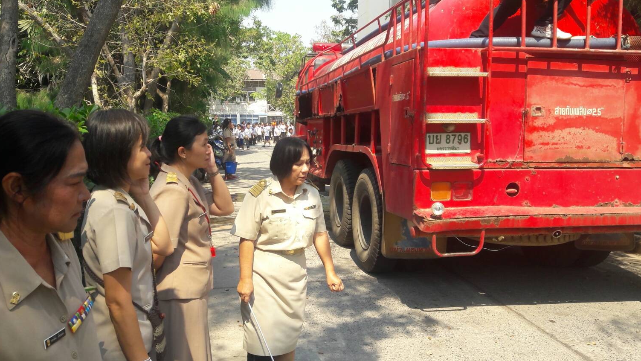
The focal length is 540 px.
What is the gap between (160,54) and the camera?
11919 millimetres

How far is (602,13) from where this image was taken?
16.7ft

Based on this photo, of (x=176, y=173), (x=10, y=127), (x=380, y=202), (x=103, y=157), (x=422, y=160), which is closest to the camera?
(x=10, y=127)

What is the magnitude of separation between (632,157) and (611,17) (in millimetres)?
1367

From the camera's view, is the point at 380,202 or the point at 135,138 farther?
the point at 380,202

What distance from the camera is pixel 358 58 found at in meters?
6.26

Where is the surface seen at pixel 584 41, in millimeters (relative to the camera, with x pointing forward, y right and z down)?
(4678, 2267, -1195)

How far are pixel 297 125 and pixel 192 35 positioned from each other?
6.40 meters

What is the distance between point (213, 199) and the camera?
318 cm

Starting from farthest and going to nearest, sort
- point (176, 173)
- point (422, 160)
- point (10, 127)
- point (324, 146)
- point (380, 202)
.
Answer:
1. point (324, 146)
2. point (380, 202)
3. point (422, 160)
4. point (176, 173)
5. point (10, 127)

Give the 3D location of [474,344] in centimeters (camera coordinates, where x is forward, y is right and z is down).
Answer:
(412, 117, 124)

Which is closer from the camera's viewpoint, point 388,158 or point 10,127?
point 10,127

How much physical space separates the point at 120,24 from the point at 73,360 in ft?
37.2

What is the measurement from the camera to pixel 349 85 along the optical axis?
6.50 metres

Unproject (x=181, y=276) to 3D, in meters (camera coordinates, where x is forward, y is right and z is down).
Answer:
(2.47, -0.64, 0.44)

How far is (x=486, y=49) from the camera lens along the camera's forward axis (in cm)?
445

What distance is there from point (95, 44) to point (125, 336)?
4.06m

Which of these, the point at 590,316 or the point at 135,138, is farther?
the point at 590,316

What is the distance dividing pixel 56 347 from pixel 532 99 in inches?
166

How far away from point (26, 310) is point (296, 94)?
30.8ft

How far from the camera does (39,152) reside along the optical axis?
1.38 m

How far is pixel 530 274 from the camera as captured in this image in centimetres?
595

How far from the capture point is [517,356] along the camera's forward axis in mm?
3894
